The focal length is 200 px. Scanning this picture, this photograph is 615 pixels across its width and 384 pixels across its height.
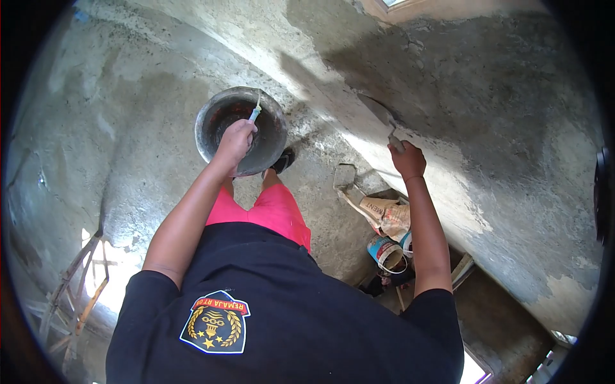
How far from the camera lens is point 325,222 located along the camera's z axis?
1.60 metres

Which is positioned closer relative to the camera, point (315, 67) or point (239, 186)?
point (315, 67)

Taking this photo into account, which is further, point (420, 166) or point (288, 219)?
point (288, 219)

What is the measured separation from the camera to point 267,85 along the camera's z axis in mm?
999

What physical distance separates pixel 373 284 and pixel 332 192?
1265 mm

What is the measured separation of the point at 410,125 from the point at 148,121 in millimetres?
1317

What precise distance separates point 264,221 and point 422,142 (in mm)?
546

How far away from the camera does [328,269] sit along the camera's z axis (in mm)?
1812

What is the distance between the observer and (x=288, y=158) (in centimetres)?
125.4

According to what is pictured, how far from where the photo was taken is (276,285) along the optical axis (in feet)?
0.82

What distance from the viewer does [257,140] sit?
2.505 ft

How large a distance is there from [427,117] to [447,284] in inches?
15.42

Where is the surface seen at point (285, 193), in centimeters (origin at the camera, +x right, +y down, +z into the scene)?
(-9.2, -1.0, 81.0)

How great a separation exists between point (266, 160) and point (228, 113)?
246 millimetres

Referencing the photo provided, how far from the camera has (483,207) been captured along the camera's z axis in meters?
0.51

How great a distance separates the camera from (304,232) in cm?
60.9

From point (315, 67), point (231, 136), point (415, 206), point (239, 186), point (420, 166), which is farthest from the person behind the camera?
point (239, 186)

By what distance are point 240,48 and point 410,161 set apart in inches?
37.24

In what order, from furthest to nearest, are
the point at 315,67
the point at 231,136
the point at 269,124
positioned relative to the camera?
the point at 269,124, the point at 315,67, the point at 231,136

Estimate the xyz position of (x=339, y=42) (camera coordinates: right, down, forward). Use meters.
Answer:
(0.076, -0.363, 0.358)

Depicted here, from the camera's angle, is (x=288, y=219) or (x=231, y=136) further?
(x=288, y=219)

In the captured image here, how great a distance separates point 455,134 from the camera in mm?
361

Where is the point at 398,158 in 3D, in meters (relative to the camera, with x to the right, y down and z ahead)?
(0.249, -0.102, 0.492)
